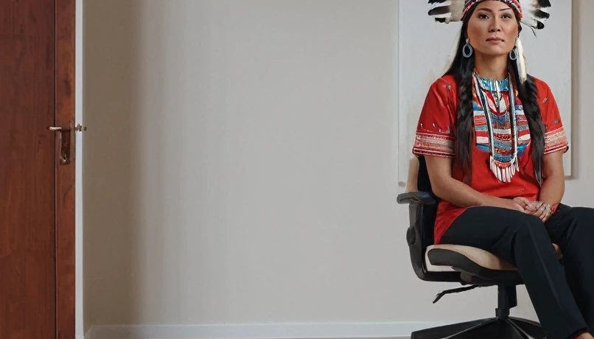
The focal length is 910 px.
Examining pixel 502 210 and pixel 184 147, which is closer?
pixel 502 210

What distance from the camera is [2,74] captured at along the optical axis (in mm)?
2821

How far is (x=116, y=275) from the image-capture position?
3.79 m

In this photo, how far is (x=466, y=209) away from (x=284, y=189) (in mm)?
1088

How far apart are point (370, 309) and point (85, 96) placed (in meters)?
1.46

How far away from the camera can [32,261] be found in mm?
2979

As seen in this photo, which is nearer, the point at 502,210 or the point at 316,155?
the point at 502,210

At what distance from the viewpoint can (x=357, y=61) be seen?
12.5 ft

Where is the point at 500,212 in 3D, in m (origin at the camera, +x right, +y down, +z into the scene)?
(0.63, 0.13, 2.79)

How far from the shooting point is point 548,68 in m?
3.83

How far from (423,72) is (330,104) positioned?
16.3 inches

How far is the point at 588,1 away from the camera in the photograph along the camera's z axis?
386 centimetres

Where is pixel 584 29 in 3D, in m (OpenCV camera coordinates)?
(1.25, -0.61, 3.86)

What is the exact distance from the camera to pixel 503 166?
3064 mm

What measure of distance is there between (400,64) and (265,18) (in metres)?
0.59

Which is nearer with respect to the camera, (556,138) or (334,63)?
(556,138)

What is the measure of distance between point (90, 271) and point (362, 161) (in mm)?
1204

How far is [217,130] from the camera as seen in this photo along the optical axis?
3793 millimetres

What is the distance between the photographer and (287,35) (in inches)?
150

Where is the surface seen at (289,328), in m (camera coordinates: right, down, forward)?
(-0.03, 0.66, 3.80)

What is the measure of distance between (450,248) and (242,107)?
4.27ft
